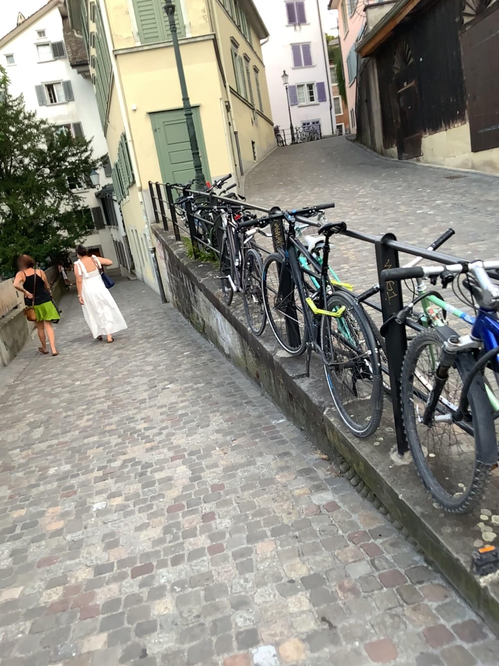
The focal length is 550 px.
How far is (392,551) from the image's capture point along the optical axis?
89.0 inches

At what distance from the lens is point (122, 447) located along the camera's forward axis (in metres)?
4.07

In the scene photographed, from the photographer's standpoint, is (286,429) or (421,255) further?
(286,429)

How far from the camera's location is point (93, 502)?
3254mm

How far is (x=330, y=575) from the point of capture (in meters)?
2.20

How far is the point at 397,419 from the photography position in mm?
2361

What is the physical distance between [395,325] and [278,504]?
113 centimetres

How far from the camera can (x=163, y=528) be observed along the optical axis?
280 cm

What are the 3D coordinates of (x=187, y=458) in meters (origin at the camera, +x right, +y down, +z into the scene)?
(-0.42, 0.84, 3.64)

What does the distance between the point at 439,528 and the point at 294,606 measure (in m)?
0.62

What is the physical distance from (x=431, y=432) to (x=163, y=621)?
51.5 inches

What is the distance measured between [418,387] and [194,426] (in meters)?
2.29

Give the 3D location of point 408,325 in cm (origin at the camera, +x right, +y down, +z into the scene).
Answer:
(65, -2, 226)

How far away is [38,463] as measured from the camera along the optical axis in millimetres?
4062

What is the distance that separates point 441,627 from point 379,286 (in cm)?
128

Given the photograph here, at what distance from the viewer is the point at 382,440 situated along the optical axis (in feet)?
8.20

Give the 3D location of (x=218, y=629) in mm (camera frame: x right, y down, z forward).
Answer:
(-118, 1094, 2018)

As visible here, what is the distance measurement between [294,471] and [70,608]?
1359mm

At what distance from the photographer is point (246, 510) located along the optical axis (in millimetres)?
2814
